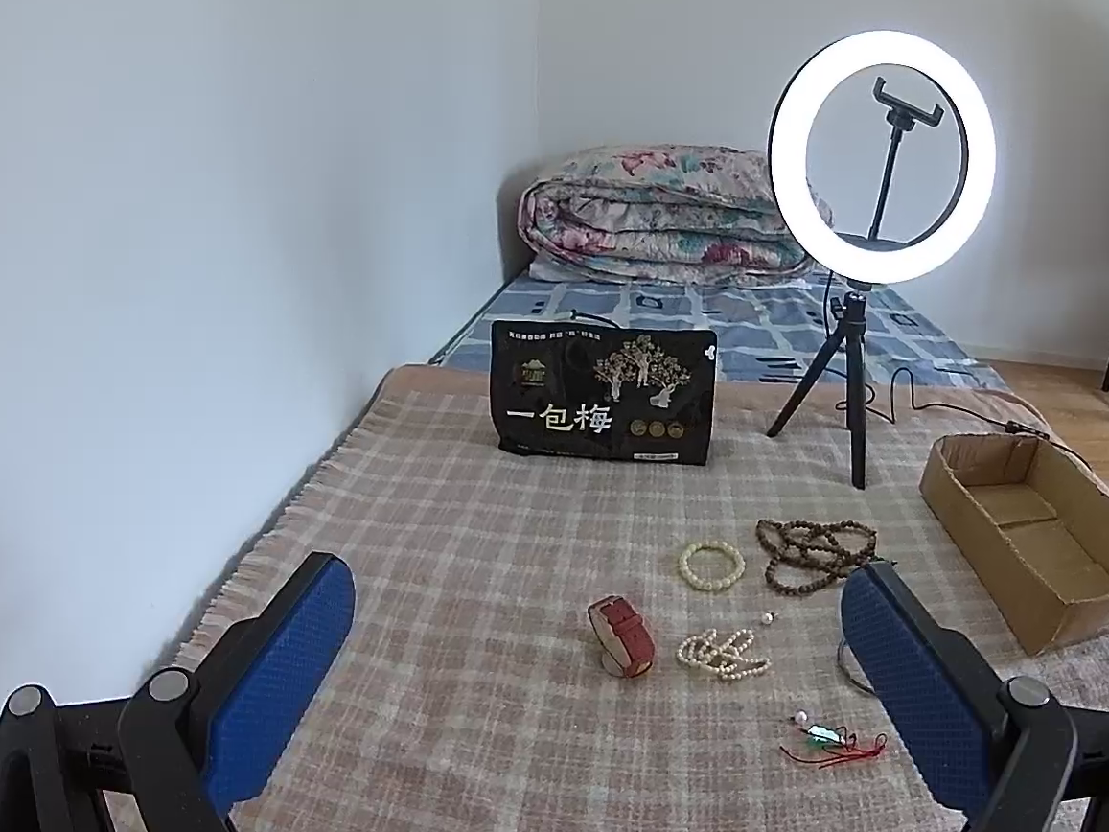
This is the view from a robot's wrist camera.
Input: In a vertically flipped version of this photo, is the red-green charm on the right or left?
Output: Right.
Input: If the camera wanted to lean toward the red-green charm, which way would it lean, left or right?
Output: Right.
